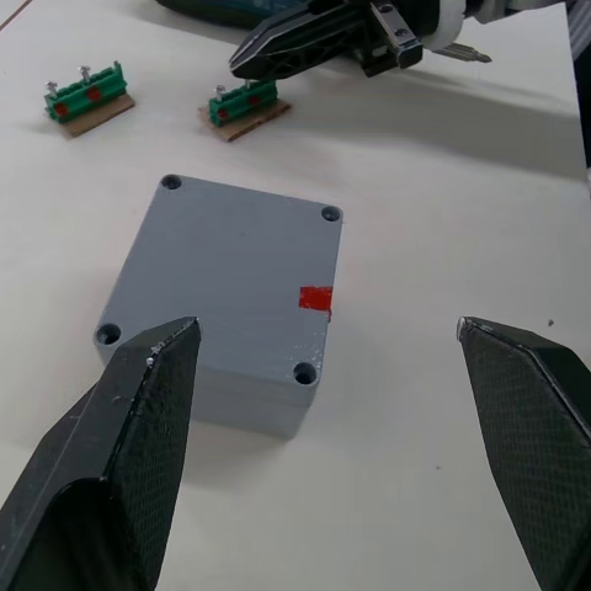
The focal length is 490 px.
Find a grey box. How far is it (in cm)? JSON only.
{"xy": [233, 257], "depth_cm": 16.9}
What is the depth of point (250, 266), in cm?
16.8
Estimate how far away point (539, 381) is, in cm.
6.9
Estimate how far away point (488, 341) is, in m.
0.086
